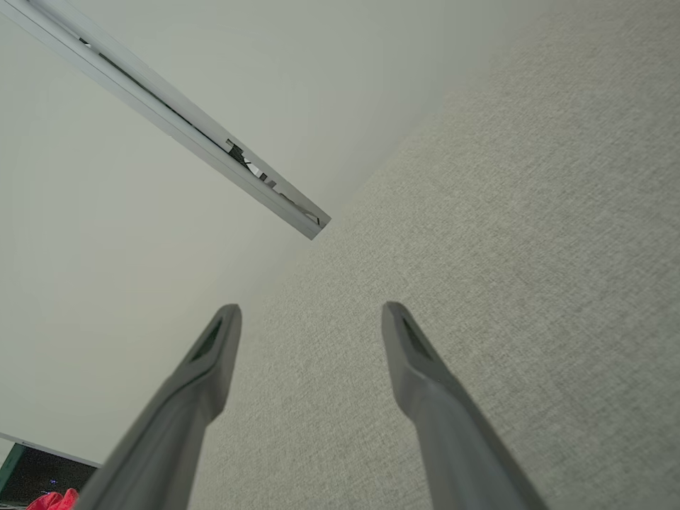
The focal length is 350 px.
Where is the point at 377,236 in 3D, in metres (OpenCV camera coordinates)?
(0.033, -0.016, 0.319)

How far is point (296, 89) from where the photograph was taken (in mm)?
633

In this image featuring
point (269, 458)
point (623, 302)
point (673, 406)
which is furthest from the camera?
point (269, 458)

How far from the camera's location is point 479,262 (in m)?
0.22

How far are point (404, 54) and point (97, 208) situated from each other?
2.065 feet

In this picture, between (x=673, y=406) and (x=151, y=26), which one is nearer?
(x=673, y=406)

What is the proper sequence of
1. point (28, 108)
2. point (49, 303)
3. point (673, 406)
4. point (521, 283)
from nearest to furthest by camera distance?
point (673, 406), point (521, 283), point (28, 108), point (49, 303)

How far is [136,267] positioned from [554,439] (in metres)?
0.77

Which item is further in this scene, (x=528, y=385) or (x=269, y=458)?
(x=269, y=458)

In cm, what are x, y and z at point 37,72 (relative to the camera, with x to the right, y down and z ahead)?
(-48.5, -29.6, 52.8)

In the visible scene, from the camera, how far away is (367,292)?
278 mm

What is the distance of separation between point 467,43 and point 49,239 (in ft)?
2.81

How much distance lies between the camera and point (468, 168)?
0.929 feet

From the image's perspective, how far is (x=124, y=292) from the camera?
2.365 ft

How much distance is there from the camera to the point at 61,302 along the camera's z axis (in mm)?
698

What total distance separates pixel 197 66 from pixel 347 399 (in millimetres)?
597

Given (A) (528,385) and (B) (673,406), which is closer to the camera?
(B) (673,406)

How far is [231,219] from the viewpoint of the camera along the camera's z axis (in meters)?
0.71

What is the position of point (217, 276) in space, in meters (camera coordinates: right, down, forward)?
(-0.271, 0.047, 0.754)

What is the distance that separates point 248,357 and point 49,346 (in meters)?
0.70

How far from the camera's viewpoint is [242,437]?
0.28 m

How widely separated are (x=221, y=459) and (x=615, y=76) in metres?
0.40

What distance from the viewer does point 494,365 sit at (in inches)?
6.83
